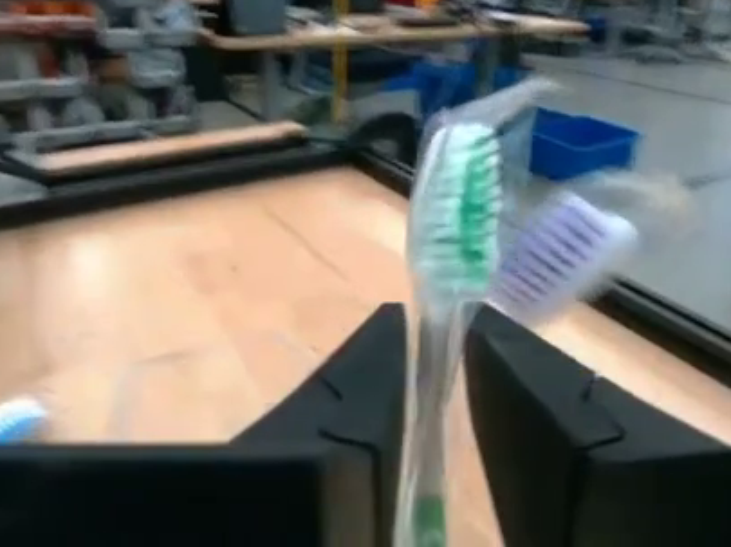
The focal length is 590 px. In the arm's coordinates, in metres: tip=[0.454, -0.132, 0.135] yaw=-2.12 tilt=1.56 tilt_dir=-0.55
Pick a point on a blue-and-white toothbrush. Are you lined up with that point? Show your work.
Blue-and-white toothbrush: pixel (9, 423)
Spot straight below the gripper: below the picture
Offset right in the picture ≈ -0.171 m
Offset up in the picture ≈ 0.107 m
Picture right, in the arm's axes = (cos(yaw), sin(yaw)) = (cos(-2.12), sin(-2.12)) = (-0.522, -0.853)
Picture up, in the arm's axes = (-sin(yaw), cos(yaw)) = (0.853, -0.522)
Move = offset right × picture right + offset up × picture up = -0.171 × (-0.522, -0.853) + 0.107 × (0.853, -0.522) = (0.181, 0.090) m
New position = tip + move = (0.454, -0.132) + (0.181, 0.090) = (0.635, -0.042) m
Length of the move = √(0.181² + 0.090²) = 0.202 m
Lined up (within 0.02 m)? 0.202 ≥ 0.02, so no
